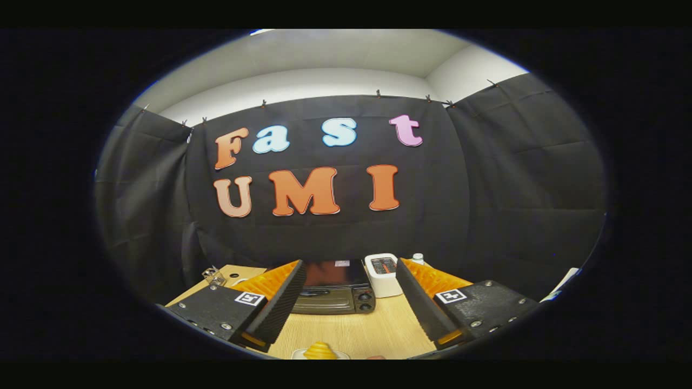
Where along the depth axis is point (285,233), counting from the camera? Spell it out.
ninety-three centimetres

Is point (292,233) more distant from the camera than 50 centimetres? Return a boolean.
true

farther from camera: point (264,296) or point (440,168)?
point (440,168)

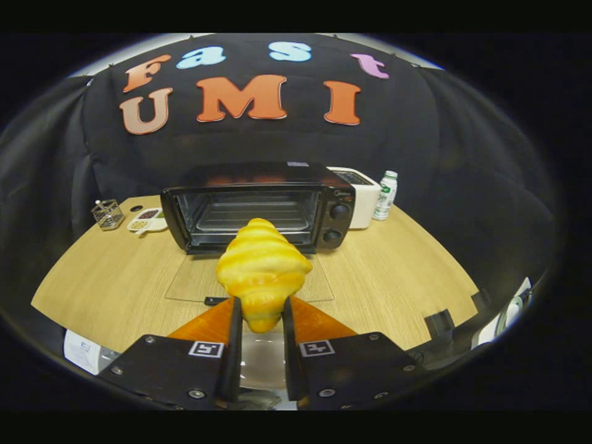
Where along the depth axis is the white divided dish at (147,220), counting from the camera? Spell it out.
forty-one centimetres

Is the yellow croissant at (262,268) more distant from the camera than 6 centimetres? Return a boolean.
true

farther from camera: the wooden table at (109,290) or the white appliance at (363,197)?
the white appliance

